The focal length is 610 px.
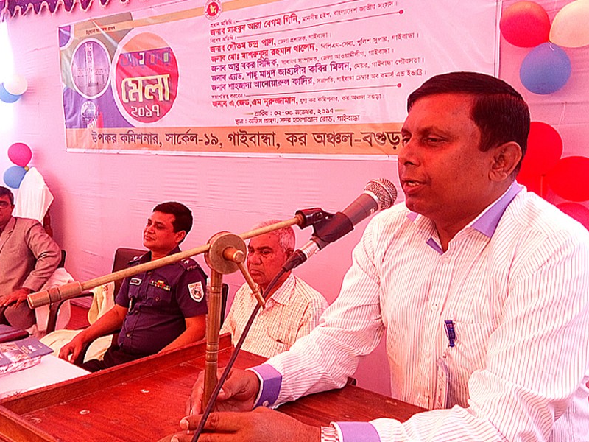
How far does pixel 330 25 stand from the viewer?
3.25m

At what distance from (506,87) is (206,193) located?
9.48 feet

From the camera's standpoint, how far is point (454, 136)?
136 cm

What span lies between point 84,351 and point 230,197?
131cm

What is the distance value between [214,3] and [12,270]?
2.29m

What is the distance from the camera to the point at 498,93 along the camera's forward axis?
1363 millimetres

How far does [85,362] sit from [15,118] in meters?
3.24

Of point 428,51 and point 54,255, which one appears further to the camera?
point 54,255

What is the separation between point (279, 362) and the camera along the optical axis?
145cm

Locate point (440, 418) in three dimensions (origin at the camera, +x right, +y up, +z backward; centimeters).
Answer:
(28, -38, -118)

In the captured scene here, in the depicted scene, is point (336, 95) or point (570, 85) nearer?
point (570, 85)

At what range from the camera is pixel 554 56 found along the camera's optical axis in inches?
96.4

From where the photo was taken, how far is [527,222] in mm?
1362

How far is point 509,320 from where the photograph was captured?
1248 millimetres

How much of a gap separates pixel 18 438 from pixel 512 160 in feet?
3.95

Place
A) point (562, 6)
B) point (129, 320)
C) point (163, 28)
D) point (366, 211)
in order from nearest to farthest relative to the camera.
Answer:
point (366, 211), point (562, 6), point (129, 320), point (163, 28)

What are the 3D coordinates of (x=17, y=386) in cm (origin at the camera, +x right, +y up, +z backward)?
(-94, -56, -204)

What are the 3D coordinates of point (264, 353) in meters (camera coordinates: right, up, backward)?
(-0.13, -0.60, -2.74)

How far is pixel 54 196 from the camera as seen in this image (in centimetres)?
524

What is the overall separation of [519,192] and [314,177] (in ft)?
6.65

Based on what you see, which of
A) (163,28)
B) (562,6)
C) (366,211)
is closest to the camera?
(366,211)

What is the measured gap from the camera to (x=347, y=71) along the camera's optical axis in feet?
10.5

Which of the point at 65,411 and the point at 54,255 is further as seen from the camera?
the point at 54,255
